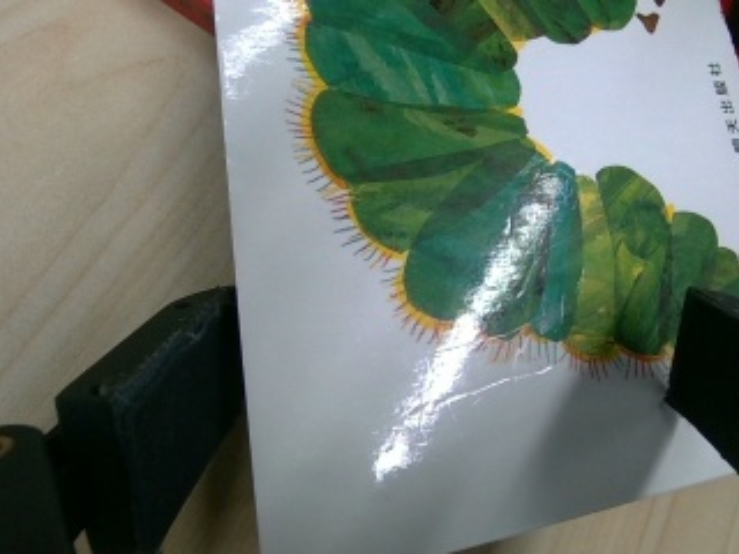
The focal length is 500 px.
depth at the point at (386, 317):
0.08 meters
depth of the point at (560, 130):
0.10 meters
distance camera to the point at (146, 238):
0.11 meters
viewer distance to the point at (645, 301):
0.10 meters
